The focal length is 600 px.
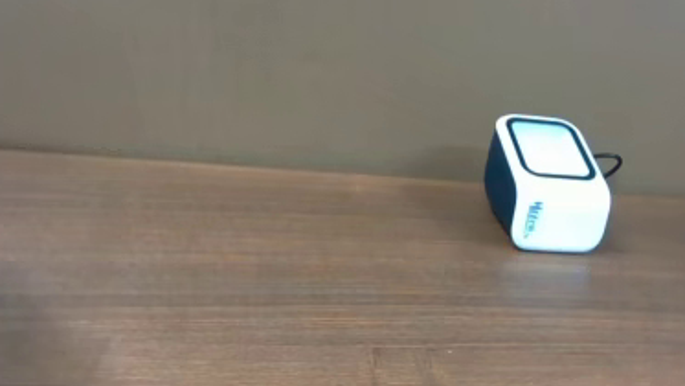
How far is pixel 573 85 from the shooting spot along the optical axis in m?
0.62

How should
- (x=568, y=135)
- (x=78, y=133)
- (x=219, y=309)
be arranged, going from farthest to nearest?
(x=78, y=133)
(x=568, y=135)
(x=219, y=309)

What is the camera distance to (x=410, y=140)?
0.63 metres

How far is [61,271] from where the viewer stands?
418 mm

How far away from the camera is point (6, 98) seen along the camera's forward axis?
1.901ft

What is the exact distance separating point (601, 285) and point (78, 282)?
0.40 metres

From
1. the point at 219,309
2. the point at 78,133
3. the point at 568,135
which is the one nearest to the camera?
the point at 219,309

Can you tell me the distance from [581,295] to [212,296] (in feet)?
0.94

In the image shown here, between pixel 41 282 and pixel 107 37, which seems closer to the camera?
pixel 41 282

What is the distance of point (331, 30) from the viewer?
0.58 metres

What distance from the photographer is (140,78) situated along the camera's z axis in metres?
0.58

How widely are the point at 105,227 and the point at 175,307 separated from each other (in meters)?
0.12

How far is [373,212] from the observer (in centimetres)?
55.6

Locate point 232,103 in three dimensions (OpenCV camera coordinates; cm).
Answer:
(-10.8, -8.7, 60.1)

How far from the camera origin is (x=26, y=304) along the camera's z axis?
15.07 inches

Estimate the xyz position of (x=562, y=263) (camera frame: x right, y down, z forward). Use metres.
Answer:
(0.191, 0.062, 0.509)

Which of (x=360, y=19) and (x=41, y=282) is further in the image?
(x=360, y=19)

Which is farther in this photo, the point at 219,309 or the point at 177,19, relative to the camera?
the point at 177,19

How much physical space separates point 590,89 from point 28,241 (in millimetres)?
545

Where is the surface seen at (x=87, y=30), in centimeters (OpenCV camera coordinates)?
(-23.2, -14.7, 55.9)

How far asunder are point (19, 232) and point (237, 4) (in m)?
0.27

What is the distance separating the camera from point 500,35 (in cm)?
59.4

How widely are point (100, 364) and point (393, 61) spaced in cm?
39.2
